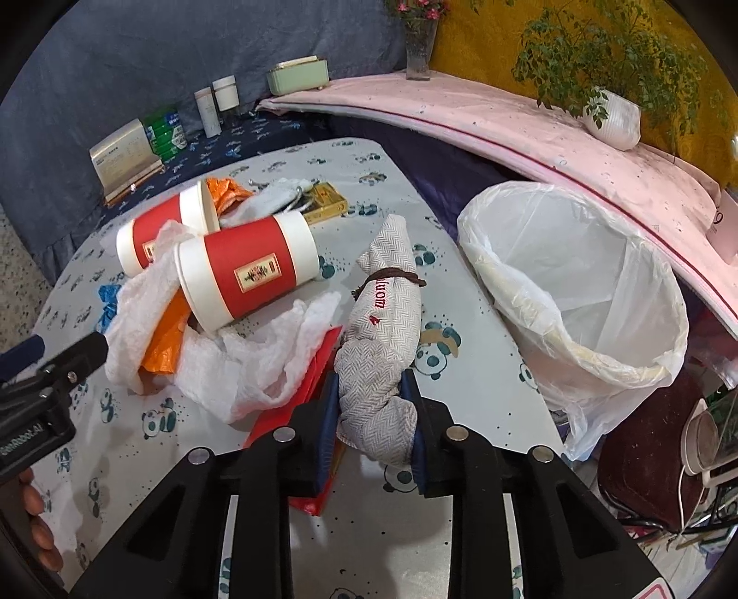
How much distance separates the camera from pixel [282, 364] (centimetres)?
Approximately 12.1 cm.

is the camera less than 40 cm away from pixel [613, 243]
Yes

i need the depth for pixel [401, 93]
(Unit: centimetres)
56.6 cm.

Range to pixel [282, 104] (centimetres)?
Around 66.8 cm.

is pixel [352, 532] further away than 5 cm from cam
Yes

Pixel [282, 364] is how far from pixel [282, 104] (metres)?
Roughly 0.873 m in a straight line.

